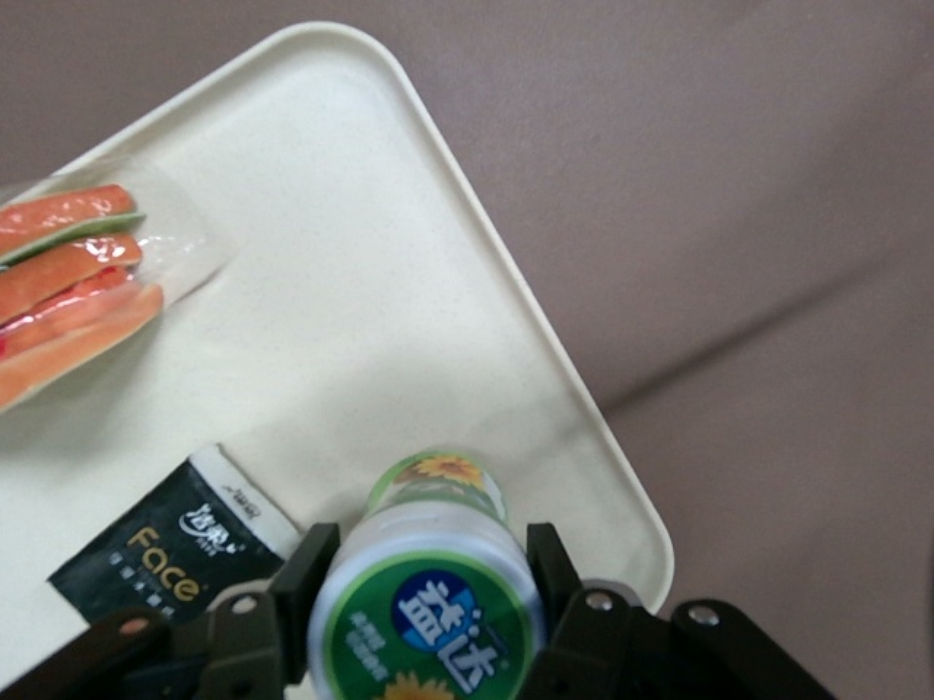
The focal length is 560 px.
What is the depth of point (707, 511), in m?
0.234
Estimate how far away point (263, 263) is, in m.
0.217
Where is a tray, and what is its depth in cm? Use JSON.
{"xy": [367, 263], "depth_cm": 21.8}
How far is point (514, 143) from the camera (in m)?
0.215
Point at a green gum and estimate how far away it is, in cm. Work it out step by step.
Position in the image: (432, 591)
Edge pixels: (327, 575), (531, 575)
Size in pixels = 531 − 327 = 204 px
Physical size ≈ 4.5 cm
Distance = focal length × physical size / size in pixels = 560 × 4.5 / 204 = 12.4 cm
